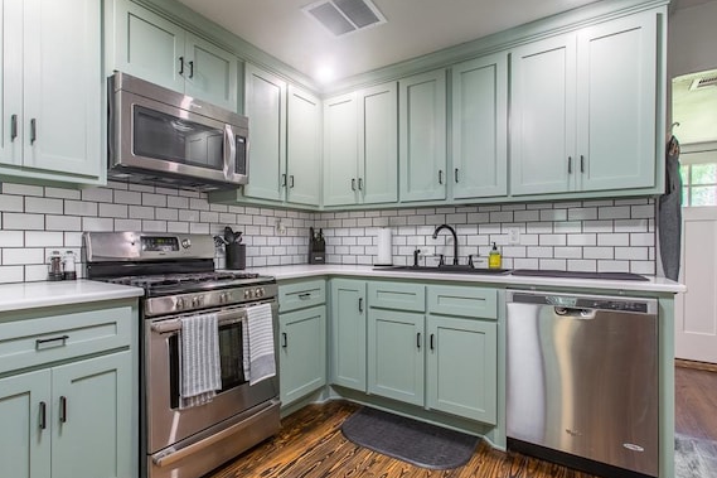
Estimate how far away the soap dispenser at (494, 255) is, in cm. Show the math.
Edge pixels: (494, 242), (494, 269)
True span ≈ 18.4 cm
Apparent span = 269 - 242 = 27 px
Focal length ≈ 400 px
Distance from the camera = focal length * true span / apparent span = 400 * 18.4 / 27 = 272.6 cm
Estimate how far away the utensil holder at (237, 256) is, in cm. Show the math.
Edge pixels: (235, 242), (235, 270)
True span ≈ 19.4 cm
Apparent span = 270 - 242 = 28 px
Distance from the camera = focal length * true span / apparent span = 400 * 19.4 / 28 = 277.1 cm
